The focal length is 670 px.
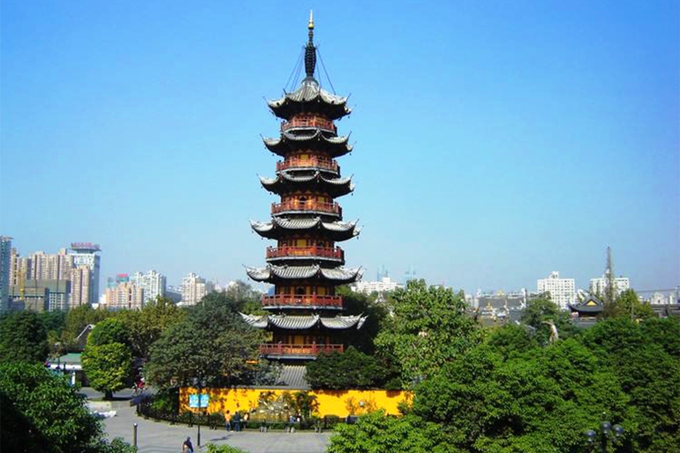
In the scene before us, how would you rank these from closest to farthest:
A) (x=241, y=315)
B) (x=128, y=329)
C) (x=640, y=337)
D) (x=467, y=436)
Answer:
(x=467, y=436) → (x=640, y=337) → (x=241, y=315) → (x=128, y=329)

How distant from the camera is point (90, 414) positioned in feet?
55.7

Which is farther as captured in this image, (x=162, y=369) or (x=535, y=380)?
(x=162, y=369)

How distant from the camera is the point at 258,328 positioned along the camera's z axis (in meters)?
40.3

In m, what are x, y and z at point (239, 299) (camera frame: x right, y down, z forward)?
(-10.09, 7.36, 67.38)

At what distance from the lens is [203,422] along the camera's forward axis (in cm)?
3531

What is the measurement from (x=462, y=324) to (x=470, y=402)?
11.2 metres

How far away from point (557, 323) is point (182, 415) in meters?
34.9

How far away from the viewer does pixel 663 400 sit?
31.1 m

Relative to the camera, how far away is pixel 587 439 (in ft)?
78.0

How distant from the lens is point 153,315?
53.9 m

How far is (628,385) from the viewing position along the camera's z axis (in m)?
32.0

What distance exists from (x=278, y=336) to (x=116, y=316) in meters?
24.8

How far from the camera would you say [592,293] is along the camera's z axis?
7788cm

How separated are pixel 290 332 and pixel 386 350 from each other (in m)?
6.25

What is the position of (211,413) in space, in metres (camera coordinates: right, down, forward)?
(-6.88, 10.00, 35.88)

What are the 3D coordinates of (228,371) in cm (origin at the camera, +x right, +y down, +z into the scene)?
(-600, 784, 3622)

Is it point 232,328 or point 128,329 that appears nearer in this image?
point 232,328

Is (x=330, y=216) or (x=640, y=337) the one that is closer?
(x=640, y=337)

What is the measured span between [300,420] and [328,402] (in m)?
1.78

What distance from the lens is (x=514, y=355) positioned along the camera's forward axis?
105ft

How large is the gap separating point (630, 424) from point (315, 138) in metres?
23.5

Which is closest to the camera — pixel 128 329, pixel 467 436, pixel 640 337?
pixel 467 436
